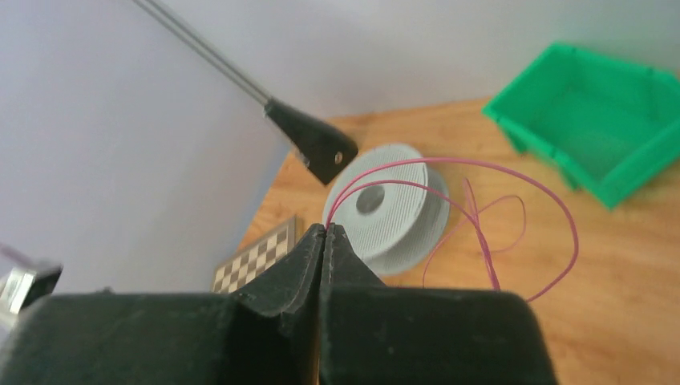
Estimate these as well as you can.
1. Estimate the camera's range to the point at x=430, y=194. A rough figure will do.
Approx. 51 centimetres.
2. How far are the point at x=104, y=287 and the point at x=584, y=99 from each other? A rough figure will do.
Approx. 92 centimetres.
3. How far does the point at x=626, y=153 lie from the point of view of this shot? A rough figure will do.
Approx. 38 centimetres.
